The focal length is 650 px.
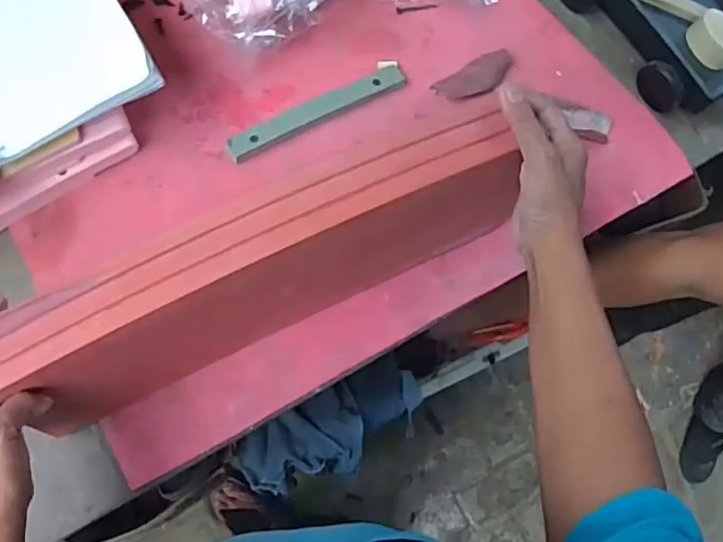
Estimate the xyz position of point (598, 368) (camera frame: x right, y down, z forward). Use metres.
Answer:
(0.146, 0.055, 0.375)

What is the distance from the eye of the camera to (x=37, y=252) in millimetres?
501

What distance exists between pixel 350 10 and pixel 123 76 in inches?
10.05

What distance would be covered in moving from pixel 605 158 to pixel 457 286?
0.21 meters

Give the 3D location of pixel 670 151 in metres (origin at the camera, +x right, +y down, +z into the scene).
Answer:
(0.330, -0.137, 0.629)

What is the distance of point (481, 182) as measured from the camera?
20.13 inches

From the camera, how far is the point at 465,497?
3.970 feet

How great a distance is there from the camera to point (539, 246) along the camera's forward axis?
422 millimetres

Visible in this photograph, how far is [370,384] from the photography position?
29.90 inches

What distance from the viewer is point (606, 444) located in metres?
0.35

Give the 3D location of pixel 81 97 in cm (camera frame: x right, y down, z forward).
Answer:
(-20.5, -13.9, 44.6)

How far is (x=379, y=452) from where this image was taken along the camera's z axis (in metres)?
1.18

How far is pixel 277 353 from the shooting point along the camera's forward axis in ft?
1.67

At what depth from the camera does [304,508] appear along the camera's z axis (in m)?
1.14
